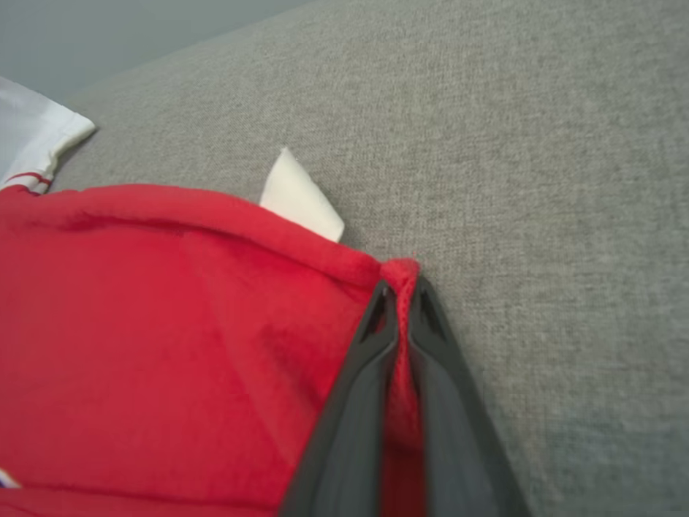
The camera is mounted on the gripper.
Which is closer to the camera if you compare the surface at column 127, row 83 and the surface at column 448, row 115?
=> surface at column 448, row 115
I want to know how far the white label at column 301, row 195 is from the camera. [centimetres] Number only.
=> 11.6
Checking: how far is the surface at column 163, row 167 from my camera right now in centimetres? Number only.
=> 16.9
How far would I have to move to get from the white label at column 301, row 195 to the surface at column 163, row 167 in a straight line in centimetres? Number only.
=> 8.7
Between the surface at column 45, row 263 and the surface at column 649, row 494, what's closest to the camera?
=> surface at column 649, row 494
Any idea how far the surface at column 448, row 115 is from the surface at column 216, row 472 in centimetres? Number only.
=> 12.1
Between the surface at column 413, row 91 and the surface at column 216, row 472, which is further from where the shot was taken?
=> surface at column 413, row 91
